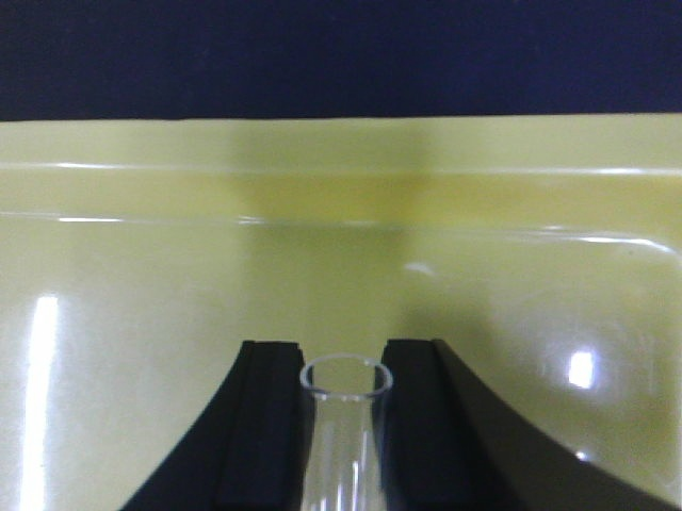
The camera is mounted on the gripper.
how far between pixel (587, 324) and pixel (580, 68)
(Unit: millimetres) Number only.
70
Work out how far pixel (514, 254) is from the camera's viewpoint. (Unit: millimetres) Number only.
147
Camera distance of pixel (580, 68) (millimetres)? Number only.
146
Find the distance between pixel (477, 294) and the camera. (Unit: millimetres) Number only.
149
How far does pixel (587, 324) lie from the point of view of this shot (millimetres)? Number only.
141
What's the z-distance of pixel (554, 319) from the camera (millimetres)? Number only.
144
